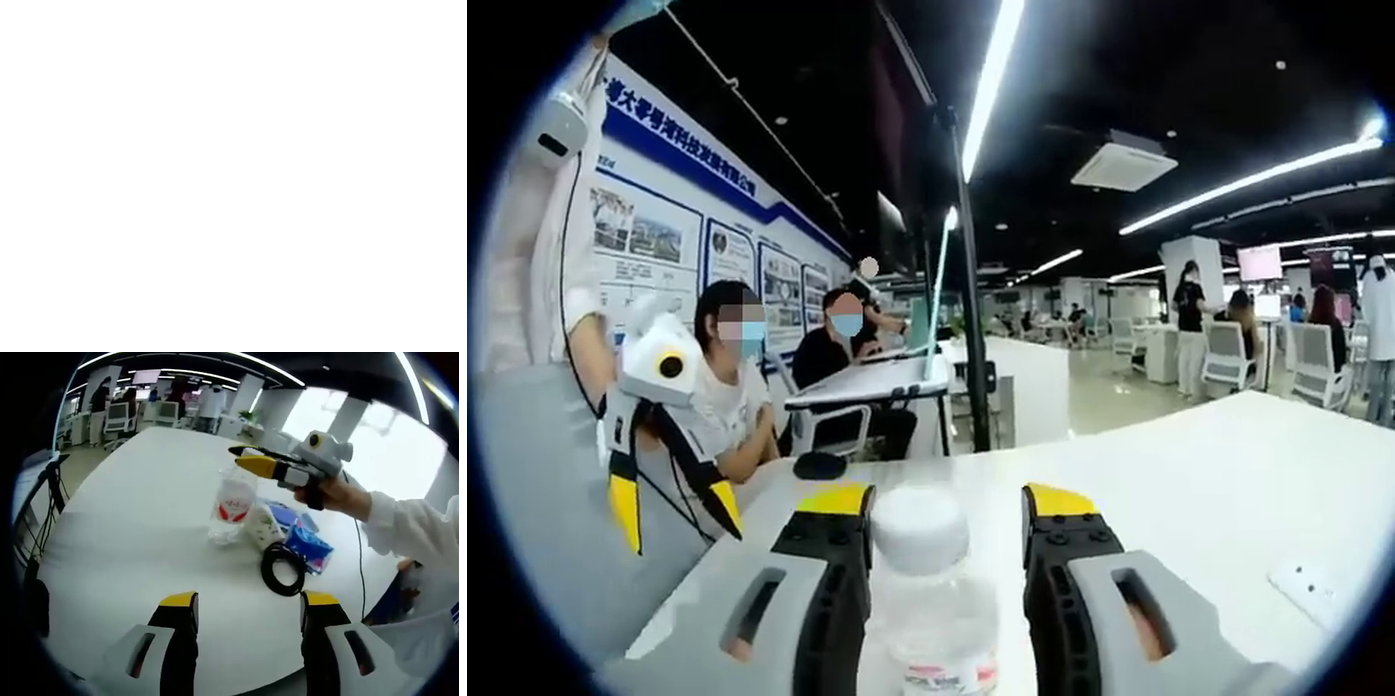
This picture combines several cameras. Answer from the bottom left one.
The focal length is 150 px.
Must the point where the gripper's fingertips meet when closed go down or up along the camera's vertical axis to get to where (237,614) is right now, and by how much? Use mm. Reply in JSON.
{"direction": "down", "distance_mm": 80}

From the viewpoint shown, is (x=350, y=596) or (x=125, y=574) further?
(x=350, y=596)

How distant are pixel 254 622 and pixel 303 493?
0.783ft

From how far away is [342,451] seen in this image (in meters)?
0.19

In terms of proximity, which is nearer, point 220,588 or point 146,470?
point 220,588

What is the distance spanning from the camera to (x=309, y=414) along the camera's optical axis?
278.6 centimetres

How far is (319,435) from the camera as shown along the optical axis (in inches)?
7.54

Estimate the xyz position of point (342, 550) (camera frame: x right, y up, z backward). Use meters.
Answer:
(0.346, -0.078, -0.459)

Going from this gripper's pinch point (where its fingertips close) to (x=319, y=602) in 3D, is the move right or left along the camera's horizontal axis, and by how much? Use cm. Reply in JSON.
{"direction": "right", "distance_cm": 5.3}

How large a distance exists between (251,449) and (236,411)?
5.70 m

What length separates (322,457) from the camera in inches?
7.69

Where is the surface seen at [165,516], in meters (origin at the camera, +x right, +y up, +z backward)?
(-0.162, 0.026, -0.282)

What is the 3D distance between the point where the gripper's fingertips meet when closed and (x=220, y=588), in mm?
117

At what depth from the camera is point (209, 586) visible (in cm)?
22.2

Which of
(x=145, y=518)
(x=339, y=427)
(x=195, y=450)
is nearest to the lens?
(x=145, y=518)

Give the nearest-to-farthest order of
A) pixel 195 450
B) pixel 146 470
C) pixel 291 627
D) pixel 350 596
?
1. pixel 291 627
2. pixel 350 596
3. pixel 146 470
4. pixel 195 450

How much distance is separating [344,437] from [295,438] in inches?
57.65

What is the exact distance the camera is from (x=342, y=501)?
0.756 ft

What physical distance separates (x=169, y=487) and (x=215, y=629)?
1.115 ft

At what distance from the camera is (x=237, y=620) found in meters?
0.20

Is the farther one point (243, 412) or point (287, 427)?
point (287, 427)

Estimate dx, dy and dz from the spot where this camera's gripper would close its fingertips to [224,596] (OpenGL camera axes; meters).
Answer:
(-0.028, -0.055, -0.096)

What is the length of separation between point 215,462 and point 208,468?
0.222 feet

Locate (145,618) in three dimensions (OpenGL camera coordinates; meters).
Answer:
(-0.134, -0.121, -0.147)

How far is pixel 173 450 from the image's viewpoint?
514 mm

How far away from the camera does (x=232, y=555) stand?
28.1 cm

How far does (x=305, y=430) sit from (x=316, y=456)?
12.863 ft
